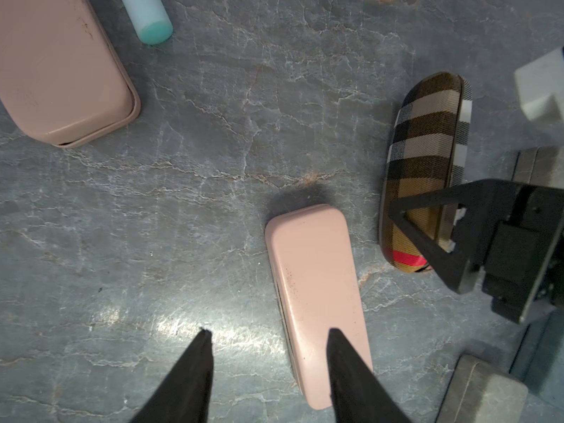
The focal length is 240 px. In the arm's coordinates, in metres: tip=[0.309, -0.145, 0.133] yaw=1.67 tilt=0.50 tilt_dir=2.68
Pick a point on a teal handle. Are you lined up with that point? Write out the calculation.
Teal handle: at (151, 21)
Spot straight below the gripper: (226, 263)
Error right in the image ~ -0.052 m
Error up in the image ~ 0.166 m
Image right, in the arm's axes = (cos(yaw), sin(yaw)) = (cos(1.67), sin(1.67)) = (-0.099, 0.995)
Image up, in the arm's axes = (-sin(yaw), cos(yaw)) = (-0.995, -0.099)
Move = error right * image right + error up * image up = -0.052 * (-0.099, 0.995) + 0.166 * (-0.995, -0.099) = (-0.160, -0.068) m
New position = tip + move = (0.309, -0.145) + (-0.160, -0.068) = (0.149, -0.213) m
Length of the move = sqrt((-0.160)**2 + (-0.068)**2) = 0.174 m
Lined up (within 0.02 m)? 0.174 >= 0.02, so no
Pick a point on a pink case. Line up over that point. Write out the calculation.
Pink case: at (314, 285)
Spot straight below the gripper: (226, 263)
Error right in the image ~ 0.068 m
Error up in the image ~ -0.014 m
Image right, in the arm's axes = (cos(yaw), sin(yaw)) = (cos(1.67), sin(1.67)) = (-0.099, 0.995)
Image up, in the arm's axes = (-sin(yaw), cos(yaw)) = (-0.995, -0.099)
Move = error right * image right + error up * image up = 0.068 * (-0.099, 0.995) + (-0.014) * (-0.995, -0.099) = (0.007, 0.069) m
New position = tip + move = (0.309, -0.145) + (0.007, 0.069) = (0.316, -0.076) m
Length of the move = sqrt(0.007**2 + 0.069**2) = 0.069 m
Lined up before the move (within 0.02 m)? 0.069 >= 0.02, so no
